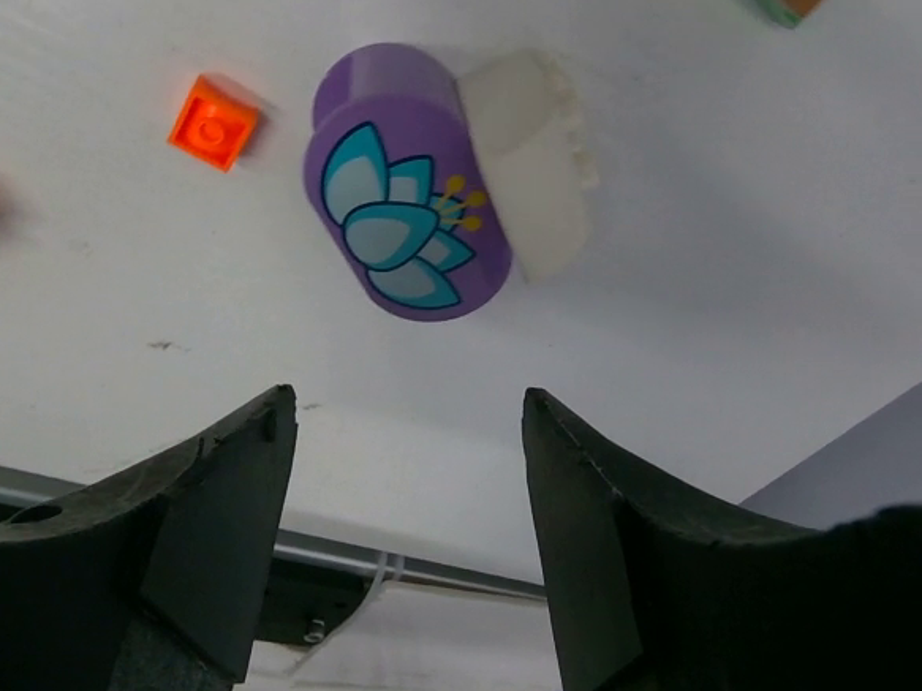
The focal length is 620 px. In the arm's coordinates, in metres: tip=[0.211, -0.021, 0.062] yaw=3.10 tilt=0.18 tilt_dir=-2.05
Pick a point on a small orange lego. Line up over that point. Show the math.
Small orange lego: pixel (214, 122)
Where the gripper would land: (398, 266)
Gap right in the image ≈ -0.042 m
Gap up in the image ≈ 0.051 m
Image right, in the arm's axes = (cos(yaw), sin(yaw)) = (cos(3.10), sin(3.10)) = (-0.999, 0.042)
Image up, in the arm's axes = (-sin(yaw), cos(yaw)) = (-0.042, -0.999)
Move = gap right × image right + gap up × image up = -0.042 × (-0.999, 0.042) + 0.051 × (-0.042, -0.999) = (0.040, -0.053) m
Target = tip + move = (0.211, -0.021) + (0.040, -0.053) = (0.251, -0.074) m
Length of the move = √(0.040² + (-0.053)²) = 0.066 m
Lined up already (within 0.02 m)? 0.066 ≥ 0.02, so no
